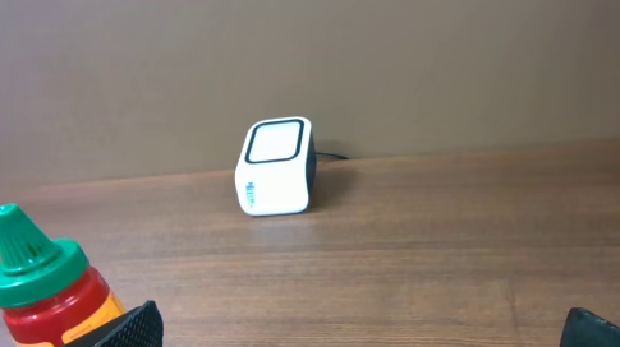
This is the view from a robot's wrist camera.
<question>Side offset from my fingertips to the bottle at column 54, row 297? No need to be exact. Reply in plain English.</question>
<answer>Probably 144 mm left.</answer>
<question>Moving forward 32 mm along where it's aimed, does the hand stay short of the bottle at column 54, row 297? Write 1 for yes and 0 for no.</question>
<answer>1</answer>
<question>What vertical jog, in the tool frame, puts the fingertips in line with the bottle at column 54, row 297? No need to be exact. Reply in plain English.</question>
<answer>It's 61 mm down.</answer>
